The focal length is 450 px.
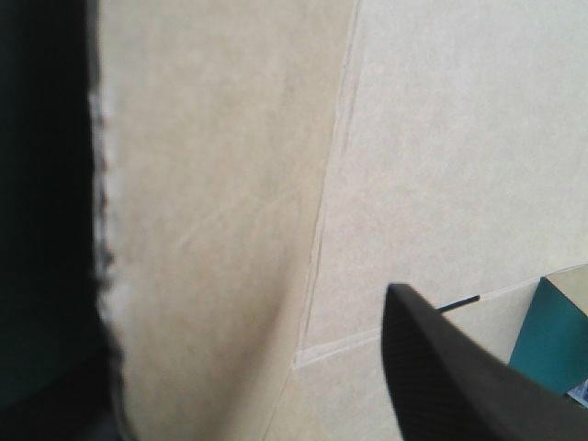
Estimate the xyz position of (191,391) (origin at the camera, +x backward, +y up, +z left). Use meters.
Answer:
(-0.100, -0.042, 0.022)

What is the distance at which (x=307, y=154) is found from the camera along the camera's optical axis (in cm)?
14.0

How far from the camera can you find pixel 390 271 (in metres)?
0.214

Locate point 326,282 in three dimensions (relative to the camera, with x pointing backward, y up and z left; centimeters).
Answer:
(-19.2, -3.6, -1.5)

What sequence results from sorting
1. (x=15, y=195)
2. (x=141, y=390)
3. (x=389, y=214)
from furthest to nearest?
(x=389, y=214) → (x=15, y=195) → (x=141, y=390)

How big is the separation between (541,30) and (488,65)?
0.034m

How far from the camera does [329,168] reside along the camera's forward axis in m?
0.167

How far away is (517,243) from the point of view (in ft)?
0.880

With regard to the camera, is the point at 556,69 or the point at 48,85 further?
the point at 556,69

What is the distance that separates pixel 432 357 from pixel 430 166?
12.6 centimetres

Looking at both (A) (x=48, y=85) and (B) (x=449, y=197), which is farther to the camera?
(B) (x=449, y=197)

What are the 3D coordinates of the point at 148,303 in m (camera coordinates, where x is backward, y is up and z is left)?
(-0.082, -0.019, 0.026)

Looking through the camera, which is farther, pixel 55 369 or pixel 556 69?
pixel 556 69

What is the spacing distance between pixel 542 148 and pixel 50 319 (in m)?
0.235

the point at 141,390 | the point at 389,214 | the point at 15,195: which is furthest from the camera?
the point at 389,214

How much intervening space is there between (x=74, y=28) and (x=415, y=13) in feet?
0.372

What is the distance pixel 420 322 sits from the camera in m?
0.095

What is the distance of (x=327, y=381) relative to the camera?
221 mm

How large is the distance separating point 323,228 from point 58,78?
0.108 meters

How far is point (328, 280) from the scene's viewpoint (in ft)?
0.630

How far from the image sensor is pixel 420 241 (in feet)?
0.713

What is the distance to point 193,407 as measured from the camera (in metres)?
0.101
